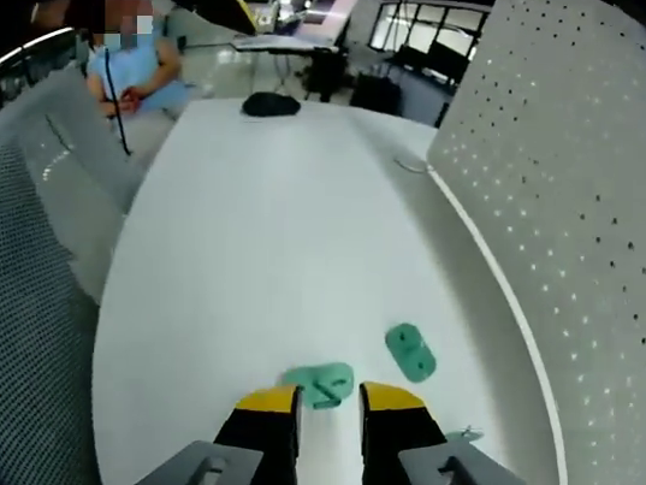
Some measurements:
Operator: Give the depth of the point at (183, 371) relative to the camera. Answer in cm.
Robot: Depth: 13 centimeters.
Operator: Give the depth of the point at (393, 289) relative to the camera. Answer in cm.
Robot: Depth: 20 centimeters.
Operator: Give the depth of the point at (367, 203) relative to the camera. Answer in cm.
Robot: Depth: 27 centimeters.
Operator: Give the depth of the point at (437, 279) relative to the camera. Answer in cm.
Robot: Depth: 22 centimeters.
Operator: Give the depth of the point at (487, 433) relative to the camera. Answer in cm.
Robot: Depth: 13 centimeters.
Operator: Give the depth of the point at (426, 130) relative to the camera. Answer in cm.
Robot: Depth: 53 centimeters.
